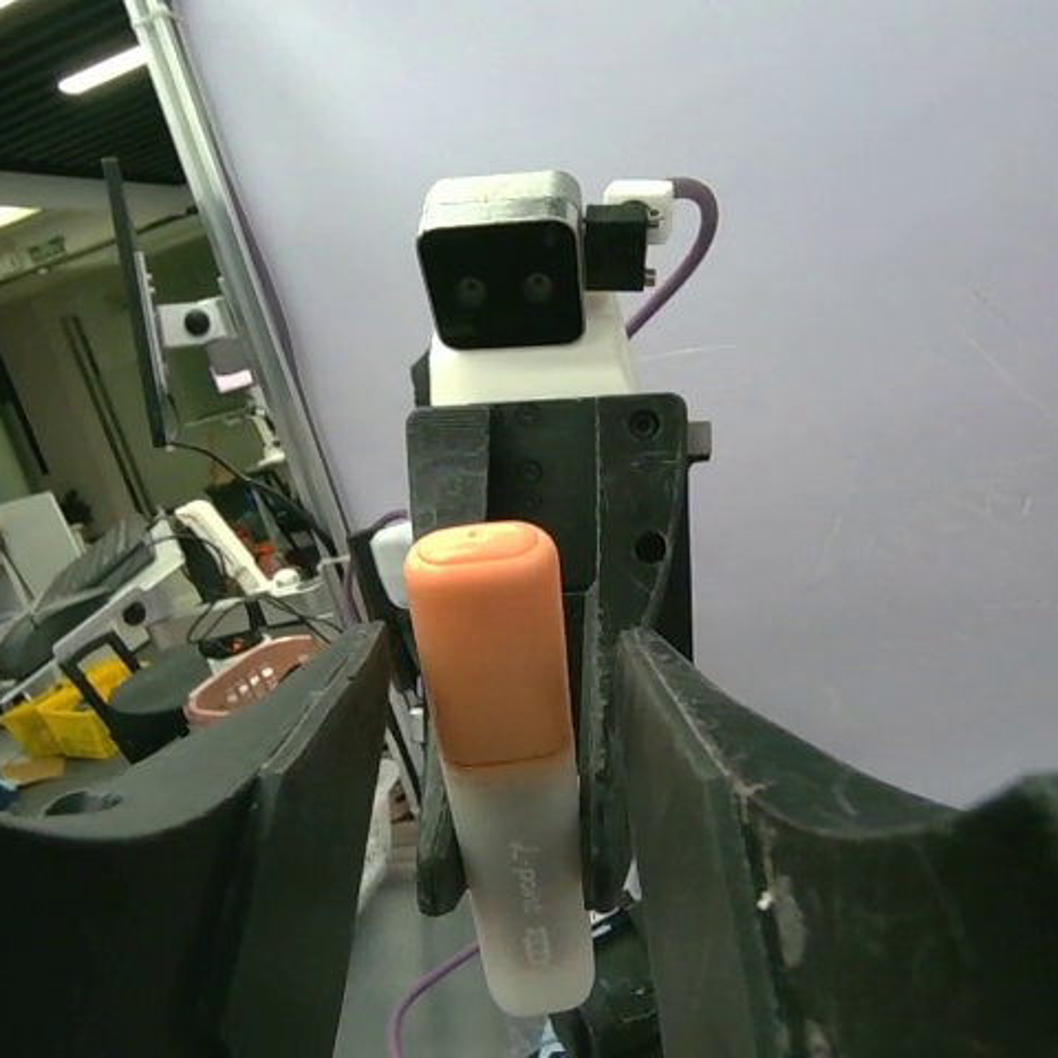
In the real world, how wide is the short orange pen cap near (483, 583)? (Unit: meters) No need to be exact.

It's about 0.02 meters across.

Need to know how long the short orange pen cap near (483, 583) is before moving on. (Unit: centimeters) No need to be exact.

I'd put the short orange pen cap near (483, 583) at 4 centimeters.

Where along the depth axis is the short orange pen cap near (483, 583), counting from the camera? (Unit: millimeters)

Roughly 132 millimeters from the viewpoint.

